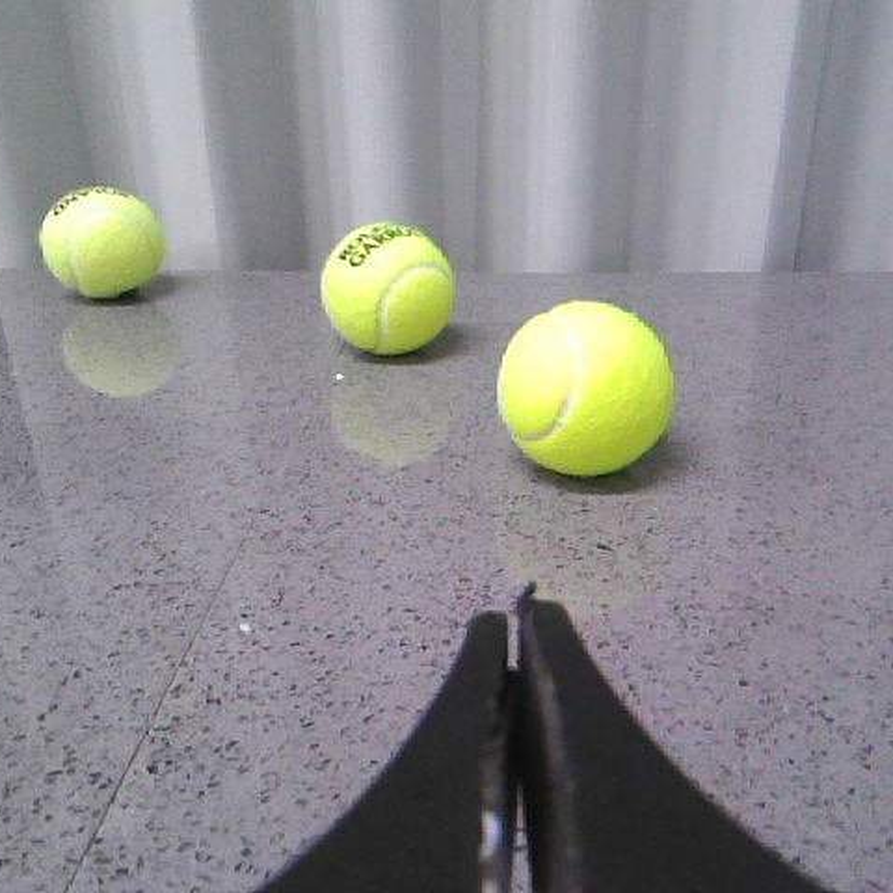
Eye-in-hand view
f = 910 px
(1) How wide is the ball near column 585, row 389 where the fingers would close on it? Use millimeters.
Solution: 65
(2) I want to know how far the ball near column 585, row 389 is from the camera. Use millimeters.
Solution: 312
